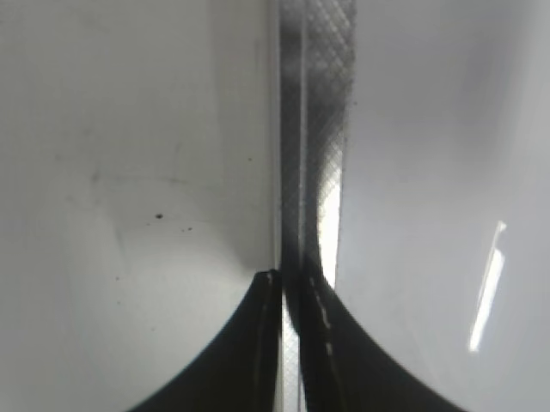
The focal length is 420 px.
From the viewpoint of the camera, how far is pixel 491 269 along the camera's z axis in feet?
0.418

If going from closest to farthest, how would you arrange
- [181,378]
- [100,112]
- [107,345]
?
[181,378] → [100,112] → [107,345]

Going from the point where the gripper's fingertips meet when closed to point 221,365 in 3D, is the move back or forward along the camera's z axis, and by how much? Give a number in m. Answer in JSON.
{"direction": "back", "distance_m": 0.044}

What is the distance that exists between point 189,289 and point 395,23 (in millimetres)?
90

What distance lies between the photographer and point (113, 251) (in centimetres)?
11.7

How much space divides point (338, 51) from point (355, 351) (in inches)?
2.46

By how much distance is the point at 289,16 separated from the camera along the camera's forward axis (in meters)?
0.089

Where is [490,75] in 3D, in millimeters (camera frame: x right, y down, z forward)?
(50, -27, 99)

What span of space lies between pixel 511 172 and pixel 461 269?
32 mm

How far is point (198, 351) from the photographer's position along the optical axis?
0.452 ft

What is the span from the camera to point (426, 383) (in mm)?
153

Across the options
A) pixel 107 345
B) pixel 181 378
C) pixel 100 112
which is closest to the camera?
pixel 181 378

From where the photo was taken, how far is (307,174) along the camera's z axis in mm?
107

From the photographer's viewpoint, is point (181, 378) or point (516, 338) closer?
point (181, 378)

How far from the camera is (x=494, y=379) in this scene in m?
0.155

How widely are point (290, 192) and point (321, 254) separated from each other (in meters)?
0.022

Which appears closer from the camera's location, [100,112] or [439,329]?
[100,112]

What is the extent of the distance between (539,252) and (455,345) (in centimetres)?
4.1

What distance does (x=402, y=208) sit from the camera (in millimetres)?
113

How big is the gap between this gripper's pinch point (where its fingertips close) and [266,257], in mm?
17

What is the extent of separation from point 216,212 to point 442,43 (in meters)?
0.068

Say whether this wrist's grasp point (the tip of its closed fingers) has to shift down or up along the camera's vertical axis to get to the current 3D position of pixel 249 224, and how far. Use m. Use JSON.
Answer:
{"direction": "up", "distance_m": 0.026}

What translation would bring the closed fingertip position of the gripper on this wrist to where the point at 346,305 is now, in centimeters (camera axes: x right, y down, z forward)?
(1.9, -0.1, 0.9)

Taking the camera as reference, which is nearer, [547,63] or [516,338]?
[547,63]

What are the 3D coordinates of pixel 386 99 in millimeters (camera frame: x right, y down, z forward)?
(26, -22, 98)

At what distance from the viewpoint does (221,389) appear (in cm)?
6.8

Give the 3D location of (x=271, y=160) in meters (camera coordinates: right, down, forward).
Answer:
(-0.001, -0.008, 0.106)
